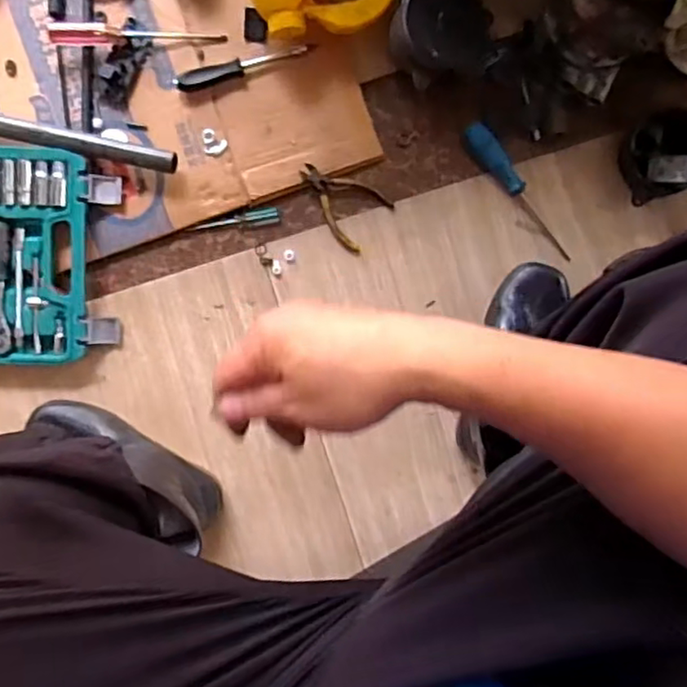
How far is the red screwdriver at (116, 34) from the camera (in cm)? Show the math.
Edges: (47, 34), (224, 34)
True size parallel to the image plane ≈ 20.6 cm
Size in the image = 224 - 47 = 177 px
Focal length ≈ 640 px
Distance from the camera = focal length · true size / size in the image = 640 · 20.6 / 177 = 74.5 cm
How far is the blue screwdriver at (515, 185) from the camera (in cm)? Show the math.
Edges: (467, 126), (569, 261)
True size parallel to the image plane ≈ 20.1 cm
Size in the image = √((569 - 467)² + (261 - 126)²) = 169 px
Distance from the camera = focal length · true size / size in the image = 640 · 20.1 / 169 = 76.1 cm
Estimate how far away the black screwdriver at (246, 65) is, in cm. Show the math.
Edges: (175, 86), (313, 45)
True size parallel to the image plane ≈ 16.8 cm
Size in the image = √((313 - 175)² + (86 - 45)²) = 144 px
Distance from the camera = focal length · true size / size in the image = 640 · 16.8 / 144 = 74.7 cm
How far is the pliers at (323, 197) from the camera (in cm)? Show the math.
Edges: (305, 163), (358, 254)
True size parallel to the image plane ≈ 12.8 cm
Size in the image = √((358 - 305)² + (254 - 163)²) = 105 px
Distance from the camera = focal length · true size / size in the image = 640 · 12.8 / 105 = 78.0 cm
